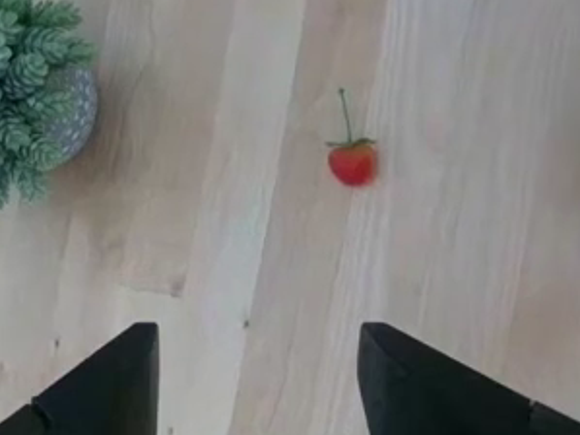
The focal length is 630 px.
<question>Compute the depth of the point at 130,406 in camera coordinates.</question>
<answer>Maybe 3.1 in.</answer>
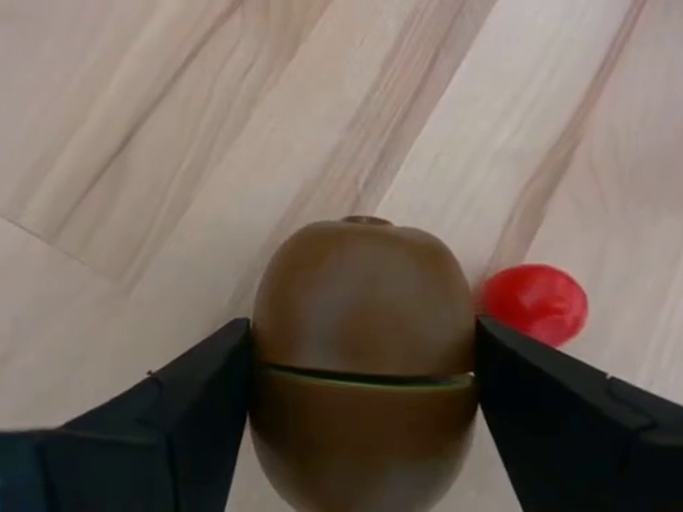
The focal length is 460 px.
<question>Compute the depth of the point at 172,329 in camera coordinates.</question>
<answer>Maybe 4.8 in.</answer>
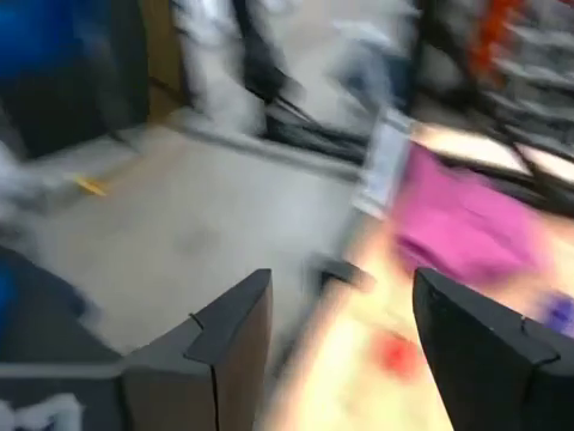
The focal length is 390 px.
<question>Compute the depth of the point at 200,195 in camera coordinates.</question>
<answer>Maybe 74.1 in.</answer>
